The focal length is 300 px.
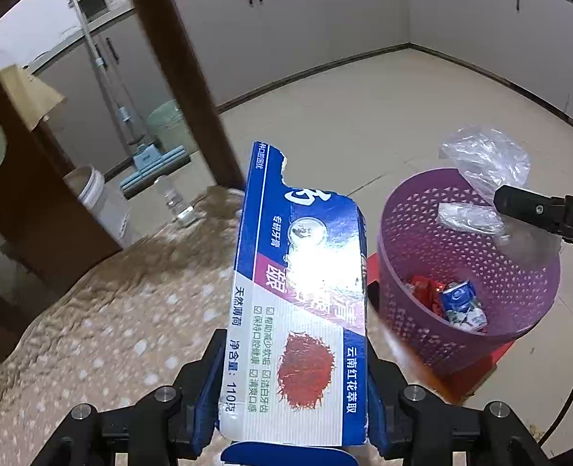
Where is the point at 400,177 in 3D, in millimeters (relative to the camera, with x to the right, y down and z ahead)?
(370, -188, 909)

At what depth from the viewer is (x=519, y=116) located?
1058mm

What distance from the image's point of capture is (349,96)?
51.99 inches

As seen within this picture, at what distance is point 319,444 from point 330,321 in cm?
4.0

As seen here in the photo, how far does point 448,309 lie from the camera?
1.198 ft

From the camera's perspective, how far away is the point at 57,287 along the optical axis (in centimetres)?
25.0

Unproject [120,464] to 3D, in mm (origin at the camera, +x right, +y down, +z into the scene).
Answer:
(-142, 190, 161)

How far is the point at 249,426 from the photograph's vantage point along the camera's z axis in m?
0.074

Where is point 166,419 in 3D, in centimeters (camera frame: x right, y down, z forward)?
(-3.2, 4.8, 6.1)

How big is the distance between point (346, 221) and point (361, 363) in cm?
5.2

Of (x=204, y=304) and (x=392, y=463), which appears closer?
(x=392, y=463)

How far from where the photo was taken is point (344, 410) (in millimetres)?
77

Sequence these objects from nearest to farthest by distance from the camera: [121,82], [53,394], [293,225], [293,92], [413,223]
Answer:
[293,225], [53,394], [413,223], [121,82], [293,92]

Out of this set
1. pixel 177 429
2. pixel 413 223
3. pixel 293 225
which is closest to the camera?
pixel 177 429

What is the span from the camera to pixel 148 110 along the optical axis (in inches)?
48.04

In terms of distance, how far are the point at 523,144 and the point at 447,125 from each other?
0.367 metres

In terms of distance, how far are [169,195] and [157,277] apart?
12.4 centimetres

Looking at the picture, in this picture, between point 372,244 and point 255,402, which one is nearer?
point 255,402

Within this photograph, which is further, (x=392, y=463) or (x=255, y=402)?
(x=392, y=463)

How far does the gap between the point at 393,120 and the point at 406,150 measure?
0.220 metres

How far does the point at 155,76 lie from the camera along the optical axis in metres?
1.137

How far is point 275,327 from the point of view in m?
0.090

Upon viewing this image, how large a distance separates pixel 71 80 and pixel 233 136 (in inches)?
32.07
